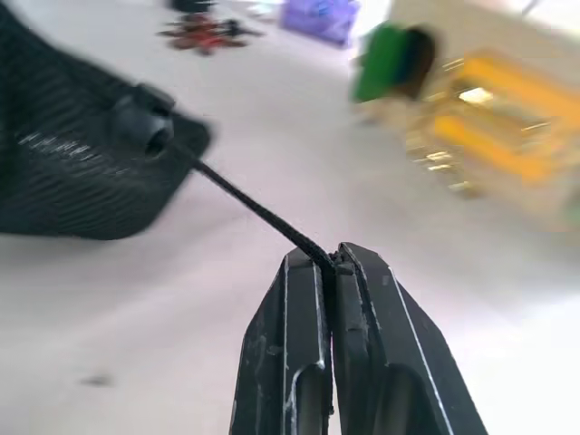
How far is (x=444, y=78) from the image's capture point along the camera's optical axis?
0.301 metres

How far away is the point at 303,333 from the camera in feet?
0.204

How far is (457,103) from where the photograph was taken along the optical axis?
0.979ft

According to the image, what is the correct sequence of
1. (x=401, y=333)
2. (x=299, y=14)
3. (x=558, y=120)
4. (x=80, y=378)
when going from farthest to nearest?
1. (x=299, y=14)
2. (x=558, y=120)
3. (x=80, y=378)
4. (x=401, y=333)

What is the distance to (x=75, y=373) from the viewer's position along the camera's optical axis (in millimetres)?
135

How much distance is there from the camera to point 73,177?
144 mm

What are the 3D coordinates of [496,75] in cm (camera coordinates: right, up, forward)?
(16.3, 11.2, 27.5)

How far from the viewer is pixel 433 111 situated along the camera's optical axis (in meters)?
0.313

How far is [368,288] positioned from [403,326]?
10 mm

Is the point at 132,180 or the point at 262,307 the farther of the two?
the point at 132,180

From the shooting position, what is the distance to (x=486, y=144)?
29.3cm

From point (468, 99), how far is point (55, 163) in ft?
0.970

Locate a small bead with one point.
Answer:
[144,125]

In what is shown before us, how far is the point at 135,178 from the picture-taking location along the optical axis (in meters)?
0.158

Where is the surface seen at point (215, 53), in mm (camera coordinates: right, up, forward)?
(-84, 193, 413)

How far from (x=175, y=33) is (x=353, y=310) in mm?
465

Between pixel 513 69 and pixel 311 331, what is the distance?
11.60 inches

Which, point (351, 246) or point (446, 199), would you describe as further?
point (446, 199)
